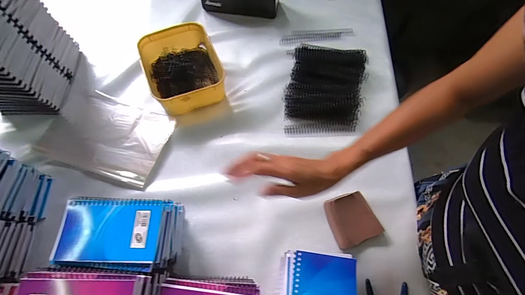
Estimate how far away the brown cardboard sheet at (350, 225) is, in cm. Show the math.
Opposite edges: (340, 196), (364, 243)
Physical size ≈ 9.8 cm
Size in the image = √((364 − 340)² + (243 − 196)²) = 53 px
Focal length ≈ 260 px
Depth = focal length × physical size ÷ size in the image = 260 × 9.8 ÷ 53 = 48.1 cm
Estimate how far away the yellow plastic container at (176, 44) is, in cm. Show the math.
Opposite edges: (169, 27), (197, 110)
Physical size ≈ 19.8 cm
Size in the image = √((197 − 169)² + (110 − 27)²) = 88 px
Depth = focal length × physical size ÷ size in the image = 260 × 19.8 ÷ 88 = 58.5 cm
